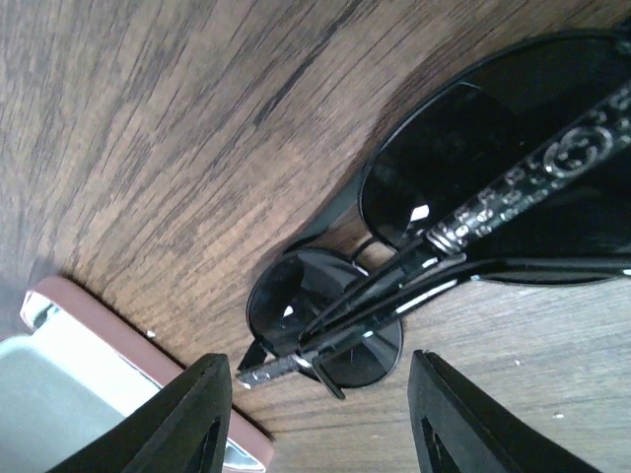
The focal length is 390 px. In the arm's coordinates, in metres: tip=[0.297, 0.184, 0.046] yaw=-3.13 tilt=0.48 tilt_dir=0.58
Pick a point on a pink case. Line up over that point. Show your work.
Pink case: pixel (57, 290)
Going straight down, the gripper lands at: (331, 350)
Gap right in the picture: about -0.151 m
Gap up in the picture: about -0.053 m (measured in the arm's xy plane; from this camera angle, the point appears above the landing spot)
Picture right, in the arm's axes = (cos(yaw), sin(yaw)) = (cos(-3.13), sin(-3.13)) = (-1.000, -0.012)
Picture up, in the arm's axes = (-sin(yaw), cos(yaw)) = (0.012, -1.000)
Move = gap right * picture right + gap up * picture up = -0.151 * (-1.000, -0.012) + (-0.053) * (0.012, -1.000) = (0.150, 0.055) m
New position = tip + move = (0.297, 0.184) + (0.150, 0.055) = (0.447, 0.239) m
Length of the move = sqrt(0.150^2 + 0.055^2) = 0.160 m
Lined up before the move (within 0.02 m)? 0.160 >= 0.02, so no
